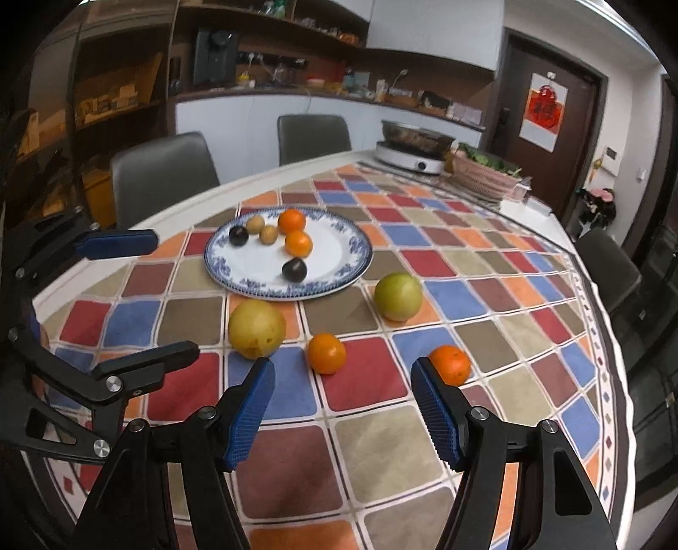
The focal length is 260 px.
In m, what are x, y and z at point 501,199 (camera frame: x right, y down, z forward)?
(0.497, -0.291, 0.678)

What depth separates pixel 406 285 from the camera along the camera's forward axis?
9.45 inches

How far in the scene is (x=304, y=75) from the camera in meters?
1.38

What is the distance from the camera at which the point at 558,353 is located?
0.25 meters

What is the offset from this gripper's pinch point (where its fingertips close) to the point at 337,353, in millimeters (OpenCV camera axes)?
(-5, 11, 69)

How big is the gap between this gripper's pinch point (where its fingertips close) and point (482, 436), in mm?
78

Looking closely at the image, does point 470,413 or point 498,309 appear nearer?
point 470,413

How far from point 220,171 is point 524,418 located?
1230 mm

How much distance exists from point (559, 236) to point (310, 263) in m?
0.83

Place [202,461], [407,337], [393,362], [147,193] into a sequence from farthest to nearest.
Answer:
1. [147,193]
2. [407,337]
3. [393,362]
4. [202,461]

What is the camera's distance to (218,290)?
266 millimetres

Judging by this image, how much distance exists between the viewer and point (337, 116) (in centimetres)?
94.3

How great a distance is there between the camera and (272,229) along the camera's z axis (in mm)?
329

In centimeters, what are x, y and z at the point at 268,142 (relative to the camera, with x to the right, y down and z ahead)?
(-36.8, -73.3, 109.7)

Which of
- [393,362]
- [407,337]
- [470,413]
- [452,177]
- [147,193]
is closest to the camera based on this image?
[470,413]

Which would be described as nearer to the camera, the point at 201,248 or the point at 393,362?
the point at 393,362

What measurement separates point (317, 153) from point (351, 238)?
0.73 meters

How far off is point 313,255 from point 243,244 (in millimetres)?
99

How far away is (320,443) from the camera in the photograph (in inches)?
6.47

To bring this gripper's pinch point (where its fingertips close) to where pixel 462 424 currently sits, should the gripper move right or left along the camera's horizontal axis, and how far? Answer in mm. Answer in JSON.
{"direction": "right", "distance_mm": 38}

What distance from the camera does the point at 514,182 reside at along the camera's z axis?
1.964 feet

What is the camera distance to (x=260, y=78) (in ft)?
3.76

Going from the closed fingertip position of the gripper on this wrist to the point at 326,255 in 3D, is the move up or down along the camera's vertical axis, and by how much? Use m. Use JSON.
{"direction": "up", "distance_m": 0.083}

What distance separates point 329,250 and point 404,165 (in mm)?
555

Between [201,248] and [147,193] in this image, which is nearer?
[201,248]

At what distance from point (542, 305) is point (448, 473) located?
312 mm

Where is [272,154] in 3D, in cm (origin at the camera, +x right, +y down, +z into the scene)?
(-35.8, -69.5, 115.9)
